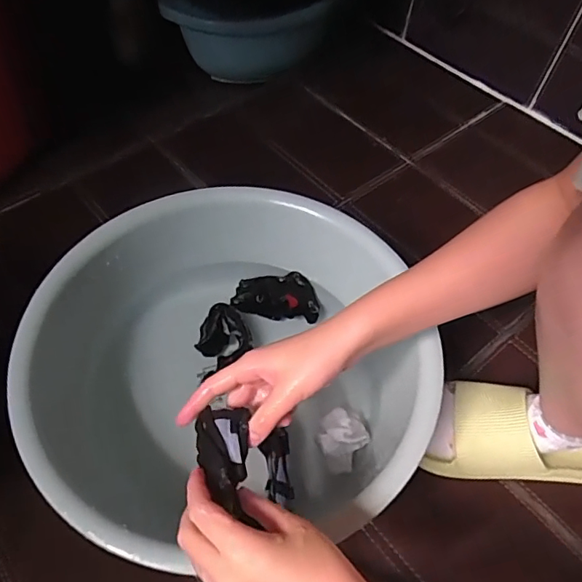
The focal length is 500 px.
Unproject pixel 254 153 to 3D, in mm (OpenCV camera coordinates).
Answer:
(-61, -231, 844)

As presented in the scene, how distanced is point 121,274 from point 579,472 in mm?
544

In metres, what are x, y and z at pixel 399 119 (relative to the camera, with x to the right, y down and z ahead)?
(0.193, -0.308, 0.910)

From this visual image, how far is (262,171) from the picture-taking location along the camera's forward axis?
2.690 ft

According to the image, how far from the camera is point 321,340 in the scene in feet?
1.218

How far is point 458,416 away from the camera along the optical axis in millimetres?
537

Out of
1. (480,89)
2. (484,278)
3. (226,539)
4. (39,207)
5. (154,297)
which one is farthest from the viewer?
(480,89)

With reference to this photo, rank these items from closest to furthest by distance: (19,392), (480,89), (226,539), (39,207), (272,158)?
(226,539)
(19,392)
(39,207)
(272,158)
(480,89)

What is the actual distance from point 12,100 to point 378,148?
59.8cm

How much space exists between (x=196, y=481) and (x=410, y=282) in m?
0.210

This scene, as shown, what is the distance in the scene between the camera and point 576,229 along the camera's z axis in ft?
0.856

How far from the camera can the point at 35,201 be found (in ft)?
2.472

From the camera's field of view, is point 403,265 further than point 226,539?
Yes

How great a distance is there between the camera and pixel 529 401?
1.754 ft

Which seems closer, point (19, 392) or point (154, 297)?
point (19, 392)

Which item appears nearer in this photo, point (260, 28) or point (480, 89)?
point (260, 28)

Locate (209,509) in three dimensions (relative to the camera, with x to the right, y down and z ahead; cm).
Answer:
(-5.1, 13.6, 30.8)

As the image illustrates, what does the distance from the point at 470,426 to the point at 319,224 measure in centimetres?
27.1

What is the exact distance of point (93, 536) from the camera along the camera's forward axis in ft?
1.196

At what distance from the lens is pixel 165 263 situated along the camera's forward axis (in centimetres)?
59.1

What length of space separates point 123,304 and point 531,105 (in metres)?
0.797

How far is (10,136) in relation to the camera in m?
0.827

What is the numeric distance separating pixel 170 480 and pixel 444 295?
35.8 centimetres
